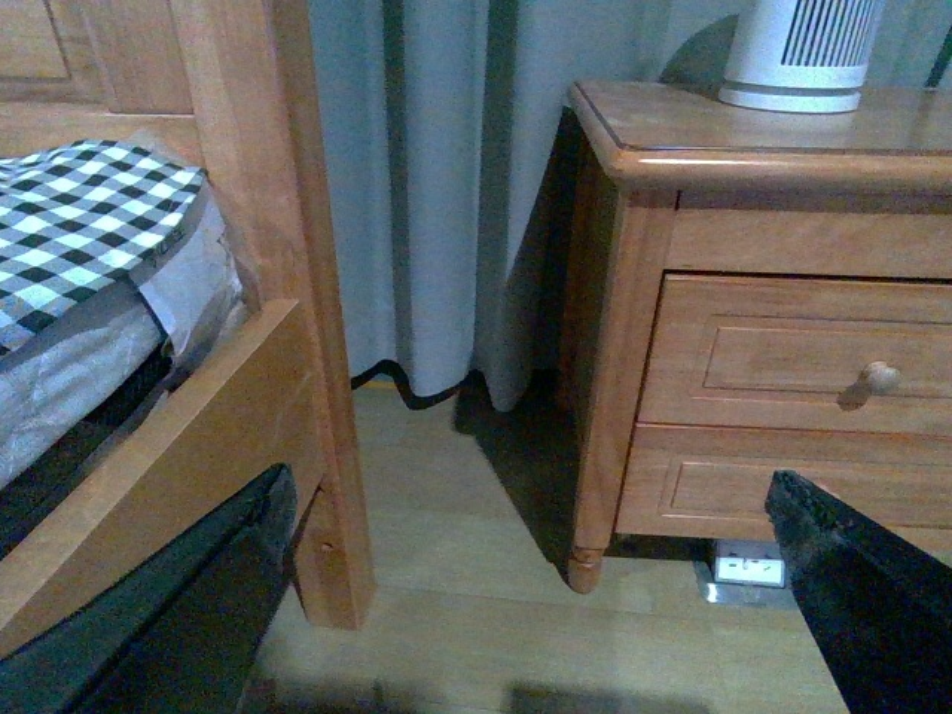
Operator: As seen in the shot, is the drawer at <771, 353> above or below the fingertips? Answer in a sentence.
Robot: In the shot, the drawer at <771, 353> is above the fingertips.
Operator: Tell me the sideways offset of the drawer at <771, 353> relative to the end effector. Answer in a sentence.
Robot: Lining my fingers up with the drawer at <771, 353> takes a sideways move of 22.8 cm to the right.
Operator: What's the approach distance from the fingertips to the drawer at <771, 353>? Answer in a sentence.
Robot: Along the tool axis, the drawer at <771, 353> sits beyond the tool tip by 33.5 cm.
